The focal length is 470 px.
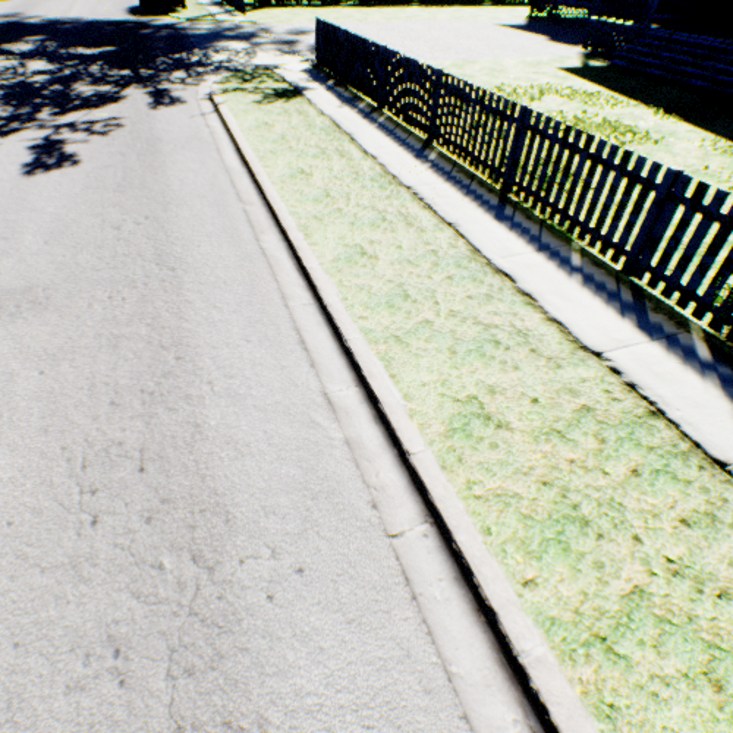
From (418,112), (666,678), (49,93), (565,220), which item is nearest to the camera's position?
(666,678)

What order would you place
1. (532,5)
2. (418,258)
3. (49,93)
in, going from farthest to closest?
(532,5) > (49,93) > (418,258)

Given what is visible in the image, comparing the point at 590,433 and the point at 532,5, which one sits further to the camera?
the point at 532,5

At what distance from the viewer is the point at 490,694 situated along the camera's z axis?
2623 millimetres

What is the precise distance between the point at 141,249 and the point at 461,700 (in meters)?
5.42

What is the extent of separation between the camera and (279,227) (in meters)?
6.16

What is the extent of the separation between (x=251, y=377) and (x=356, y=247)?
93.0 inches

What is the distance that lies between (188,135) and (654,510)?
9.41 m

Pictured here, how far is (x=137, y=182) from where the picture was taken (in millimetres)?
6992

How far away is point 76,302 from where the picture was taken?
15.6 ft

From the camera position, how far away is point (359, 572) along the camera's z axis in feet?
9.89

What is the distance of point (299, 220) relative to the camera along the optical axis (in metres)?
6.09

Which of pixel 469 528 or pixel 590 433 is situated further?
pixel 590 433

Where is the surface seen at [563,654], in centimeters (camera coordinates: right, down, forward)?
(104, 151, 267)

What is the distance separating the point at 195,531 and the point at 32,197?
6125mm

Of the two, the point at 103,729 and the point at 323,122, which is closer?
the point at 103,729

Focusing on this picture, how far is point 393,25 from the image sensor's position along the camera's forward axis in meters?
21.3

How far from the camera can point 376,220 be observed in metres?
6.19

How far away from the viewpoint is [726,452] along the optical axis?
146 inches

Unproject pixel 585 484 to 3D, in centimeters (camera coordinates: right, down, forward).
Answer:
(152, 81, 343)

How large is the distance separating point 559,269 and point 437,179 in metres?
2.83

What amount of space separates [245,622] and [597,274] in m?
4.99

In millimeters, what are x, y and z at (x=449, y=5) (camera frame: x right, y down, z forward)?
(5548, -24302, 29694)
